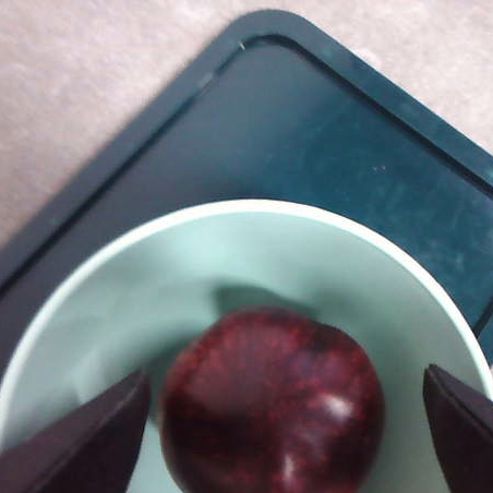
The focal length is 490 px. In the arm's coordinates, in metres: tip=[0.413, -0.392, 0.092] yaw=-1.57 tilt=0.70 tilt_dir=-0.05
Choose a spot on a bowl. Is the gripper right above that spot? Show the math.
Bowl: at (155, 288)
Going straight down, the gripper lands at: (292, 381)
Error right in the image ≈ -0.041 m
Error up in the image ≈ 0.031 m
Image right, in the arm's axes = (cos(yaw), sin(yaw)) = (cos(-1.57), sin(-1.57)) = (0.001, -1.000)
Image up, in the arm's axes = (-sin(yaw), cos(yaw)) = (1.000, 0.001)
Move = error right * image right + error up * image up = -0.041 * (0.001, -1.000) + 0.031 * (1.000, 0.001) = (0.031, 0.041) m
Goal = tip + move = (0.413, -0.392) + (0.031, 0.041) = (0.444, -0.351) m
Distance to move = sqrt(0.031^2 + 0.041^2) = 0.051 m
Lined up (within 0.02 m)? 0.051 >= 0.02, so no
